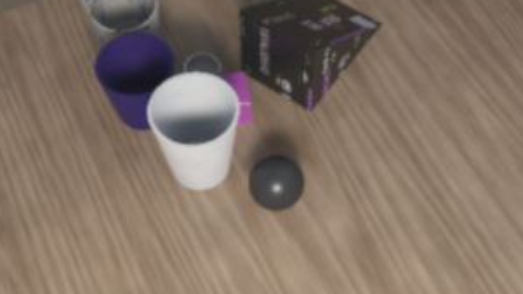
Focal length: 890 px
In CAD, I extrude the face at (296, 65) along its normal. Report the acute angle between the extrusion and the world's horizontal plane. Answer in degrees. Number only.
0

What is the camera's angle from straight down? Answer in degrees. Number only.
32

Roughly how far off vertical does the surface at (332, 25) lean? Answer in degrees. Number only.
54

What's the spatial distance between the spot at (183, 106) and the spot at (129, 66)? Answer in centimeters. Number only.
9

